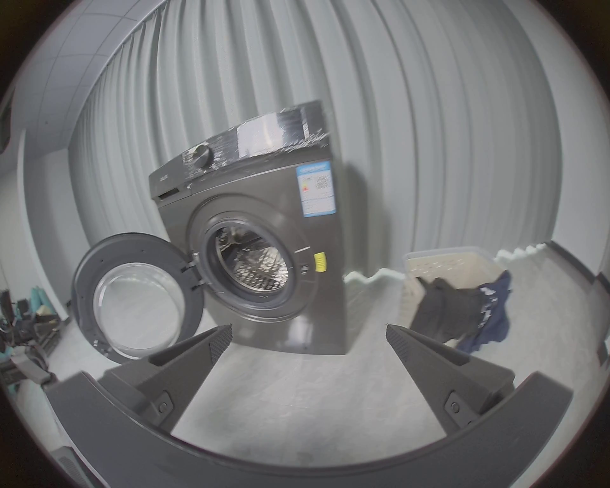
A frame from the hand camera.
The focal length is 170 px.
Q: Could you tell me how far apart the surface at (233, 307) and the surface at (268, 364) really are? I need it in m.
A: 0.312m
Q: Of the surface at (310, 299) and the surface at (339, 150), which is a longer way from the camera?
A: the surface at (339, 150)
Q: Does the surface at (268, 364) fall at a range of less than 0.3m from the camera?
A: no
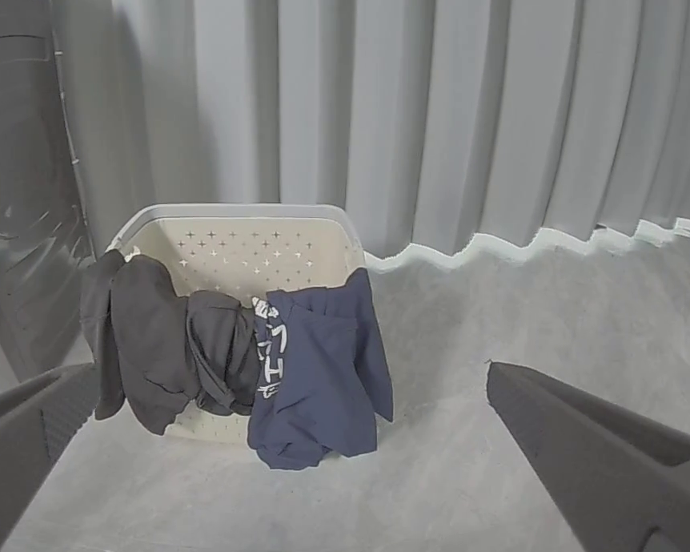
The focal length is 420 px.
Q: Could you tell me how far apart the surface at (556, 167) and the surface at (116, 43) really are? I need it in m.
A: 1.286m
Q: Of the surface at (610, 46) and the surface at (550, 221), which is a longer way from the camera?
A: the surface at (550, 221)
Q: Does the surface at (556, 167) fall at a range of less than 0.5m from the camera?
A: no
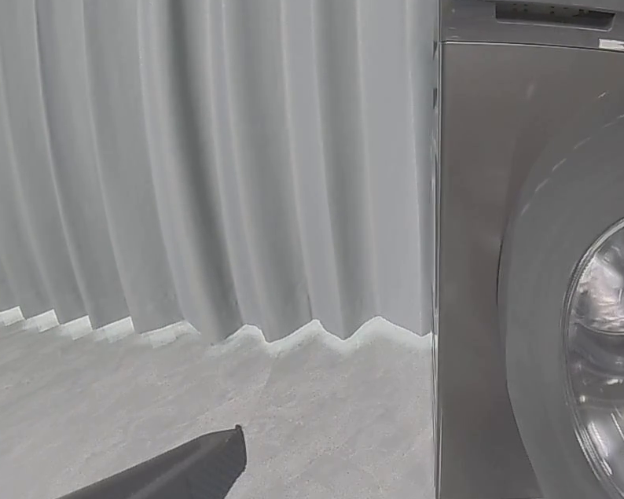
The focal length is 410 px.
Q: Could you tell me how far apart the surface at (79, 323) and the surface at (334, 269) really are? I need it in m.
A: 0.911m
Q: Of the surface at (79, 323) and the surface at (410, 27), which is a longer way from the camera?
A: the surface at (79, 323)
Q: Does the surface at (543, 107) fall at a range of less than 0.1m from the camera?
A: no
